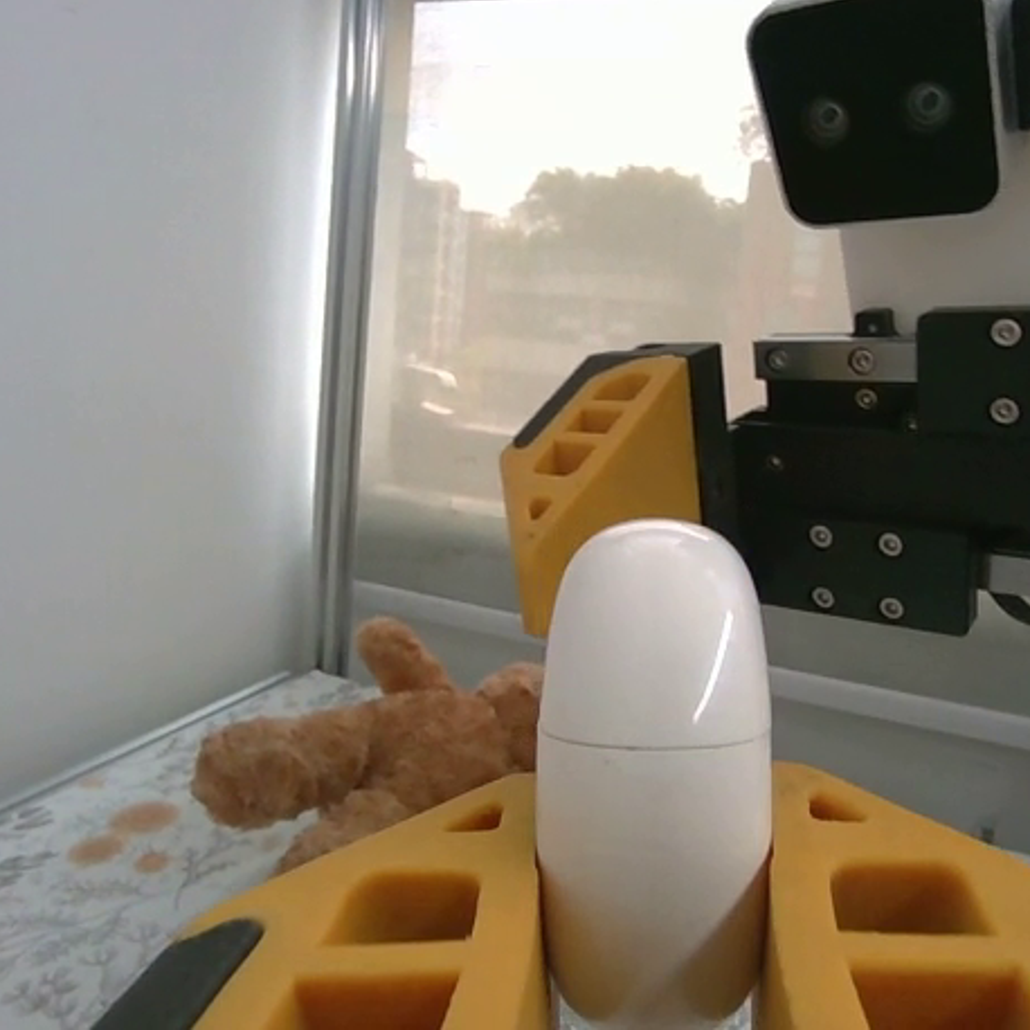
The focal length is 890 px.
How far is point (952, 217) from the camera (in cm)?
16.7
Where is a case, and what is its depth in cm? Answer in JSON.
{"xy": [651, 763], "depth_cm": 6.9}
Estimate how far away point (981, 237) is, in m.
0.167
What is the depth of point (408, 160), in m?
0.855
